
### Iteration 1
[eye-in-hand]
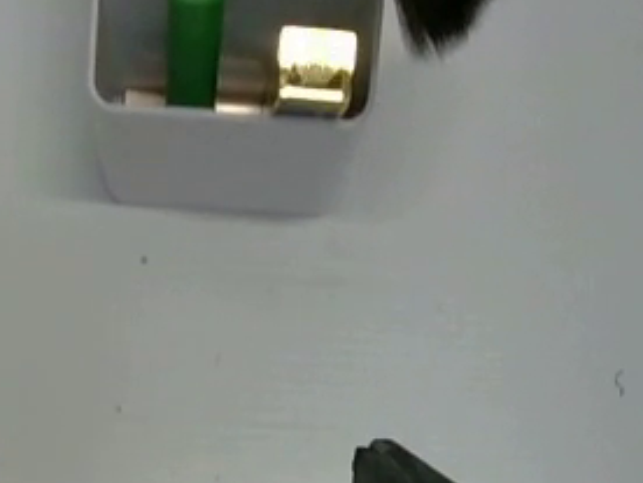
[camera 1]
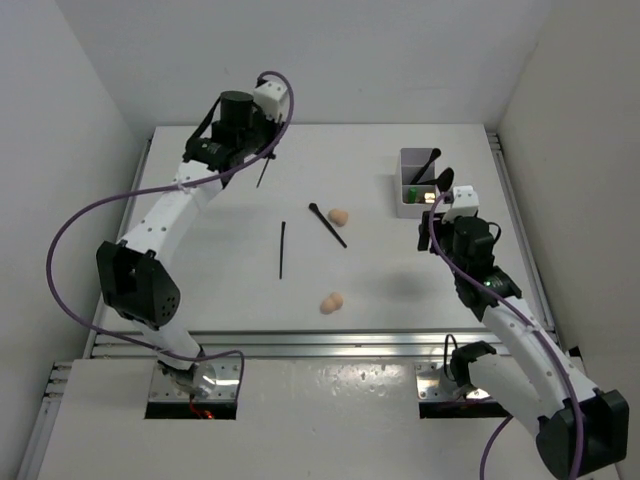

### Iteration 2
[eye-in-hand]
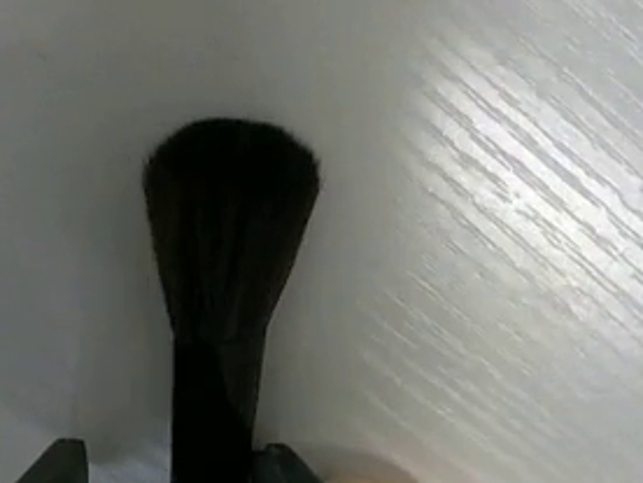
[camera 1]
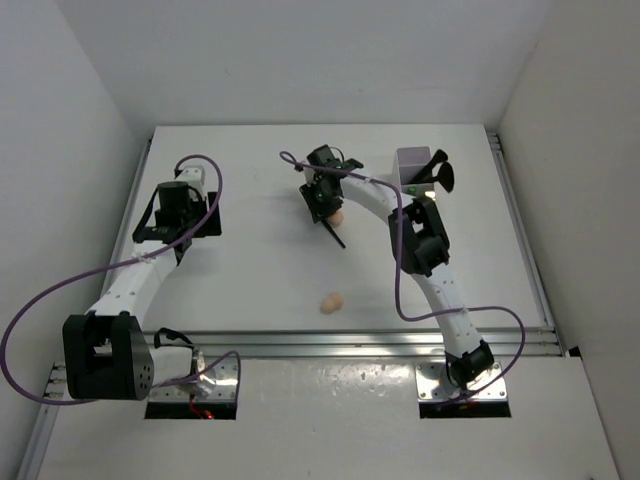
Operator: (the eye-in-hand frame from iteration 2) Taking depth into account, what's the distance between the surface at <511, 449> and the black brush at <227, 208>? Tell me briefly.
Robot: Estimated: 6.1 centimeters.
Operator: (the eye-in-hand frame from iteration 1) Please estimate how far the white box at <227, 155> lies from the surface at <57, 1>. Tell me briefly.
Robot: 13.3 centimeters or so.
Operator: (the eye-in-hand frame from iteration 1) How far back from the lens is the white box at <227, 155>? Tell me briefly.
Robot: Around 32.5 centimeters.
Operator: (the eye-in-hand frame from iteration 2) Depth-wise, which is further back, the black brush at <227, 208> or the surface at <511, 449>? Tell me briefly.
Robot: Looks like the surface at <511, 449>.
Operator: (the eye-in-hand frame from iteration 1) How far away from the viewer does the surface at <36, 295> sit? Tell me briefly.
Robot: Depth: 34.0 centimeters.
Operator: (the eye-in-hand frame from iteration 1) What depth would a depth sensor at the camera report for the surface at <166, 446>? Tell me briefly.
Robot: 32.3 centimeters from the camera.
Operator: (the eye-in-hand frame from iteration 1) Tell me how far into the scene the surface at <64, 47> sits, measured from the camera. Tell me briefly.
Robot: Looks like 38.8 centimeters.
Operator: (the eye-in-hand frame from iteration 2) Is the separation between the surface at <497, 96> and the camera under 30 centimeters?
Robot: Yes.
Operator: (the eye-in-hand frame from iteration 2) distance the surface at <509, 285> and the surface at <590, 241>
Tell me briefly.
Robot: Around 1.3 centimeters, point to point.
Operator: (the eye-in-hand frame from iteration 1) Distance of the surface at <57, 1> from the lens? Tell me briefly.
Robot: Looks like 39.7 centimeters.
